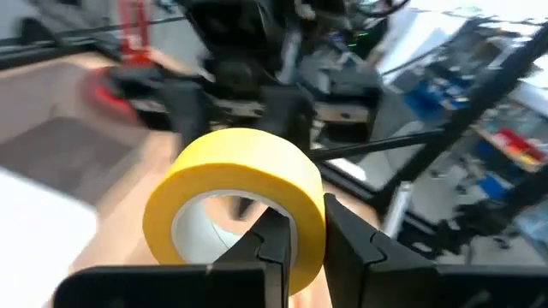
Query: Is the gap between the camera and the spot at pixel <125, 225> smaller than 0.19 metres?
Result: no
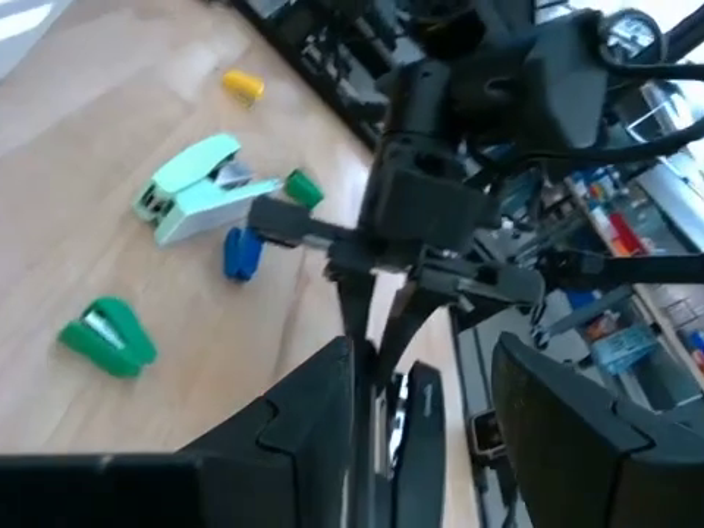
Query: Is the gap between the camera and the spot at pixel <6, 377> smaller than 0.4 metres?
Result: yes
